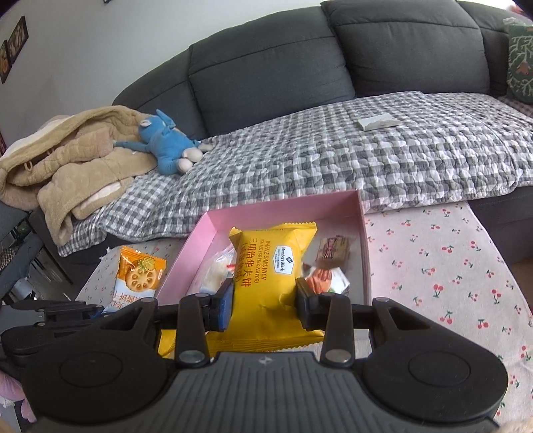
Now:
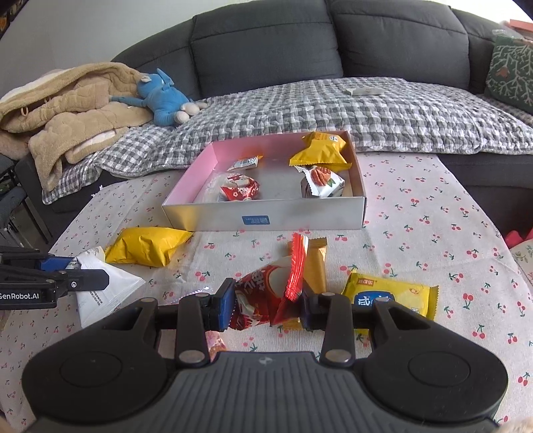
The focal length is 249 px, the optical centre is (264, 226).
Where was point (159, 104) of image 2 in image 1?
[160, 150]
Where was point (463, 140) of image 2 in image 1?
[497, 178]
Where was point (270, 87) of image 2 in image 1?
[277, 119]
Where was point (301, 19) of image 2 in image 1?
[301, 36]
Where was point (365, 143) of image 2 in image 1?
[382, 201]
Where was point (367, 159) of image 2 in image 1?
[385, 220]
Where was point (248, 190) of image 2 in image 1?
hidden
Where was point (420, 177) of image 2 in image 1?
[448, 245]
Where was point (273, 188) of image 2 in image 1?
hidden
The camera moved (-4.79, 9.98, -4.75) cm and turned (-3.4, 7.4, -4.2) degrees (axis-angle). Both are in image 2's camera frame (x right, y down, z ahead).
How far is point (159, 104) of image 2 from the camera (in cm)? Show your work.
Same point in image 1: (160, 150)
Lens distortion: too large to triangulate
Estimated depth ≈ 71.9 cm
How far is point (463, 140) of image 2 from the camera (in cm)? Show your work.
Same point in image 1: (497, 178)
Lens distortion: too large to triangulate
Estimated depth ≈ 34.3 cm
